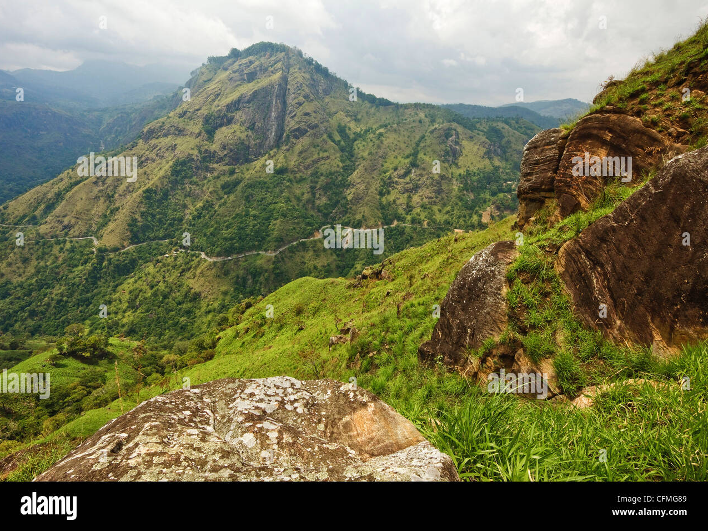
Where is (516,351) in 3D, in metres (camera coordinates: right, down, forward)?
(4.32, 2.30, 7.78)

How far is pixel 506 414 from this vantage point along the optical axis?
3.83 meters

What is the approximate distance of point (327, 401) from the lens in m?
4.10

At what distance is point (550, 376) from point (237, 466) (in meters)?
6.88

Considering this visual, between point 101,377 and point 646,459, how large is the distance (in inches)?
2939

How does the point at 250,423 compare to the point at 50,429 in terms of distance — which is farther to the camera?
the point at 50,429

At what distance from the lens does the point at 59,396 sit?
46.7 meters

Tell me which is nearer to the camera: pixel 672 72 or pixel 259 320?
pixel 672 72

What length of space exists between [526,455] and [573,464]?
25.2 inches

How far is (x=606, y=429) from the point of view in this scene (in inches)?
145

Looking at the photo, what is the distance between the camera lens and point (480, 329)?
8612mm

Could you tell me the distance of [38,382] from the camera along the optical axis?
167 ft

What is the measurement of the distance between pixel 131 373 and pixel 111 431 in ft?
232

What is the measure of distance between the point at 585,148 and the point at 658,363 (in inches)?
341

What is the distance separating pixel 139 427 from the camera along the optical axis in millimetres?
2860

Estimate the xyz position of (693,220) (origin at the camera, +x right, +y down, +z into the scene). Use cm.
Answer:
(674, -90, 580)

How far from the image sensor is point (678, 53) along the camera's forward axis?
33.2 ft

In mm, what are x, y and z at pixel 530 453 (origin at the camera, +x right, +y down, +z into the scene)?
(1741, 1861, 2890)

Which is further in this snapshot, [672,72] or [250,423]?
[672,72]

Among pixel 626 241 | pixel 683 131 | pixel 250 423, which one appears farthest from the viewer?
pixel 683 131

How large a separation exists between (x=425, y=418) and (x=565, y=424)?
189 cm

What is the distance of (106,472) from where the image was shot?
2241 mm

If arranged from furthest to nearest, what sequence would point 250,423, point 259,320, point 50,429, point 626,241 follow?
point 259,320, point 50,429, point 626,241, point 250,423
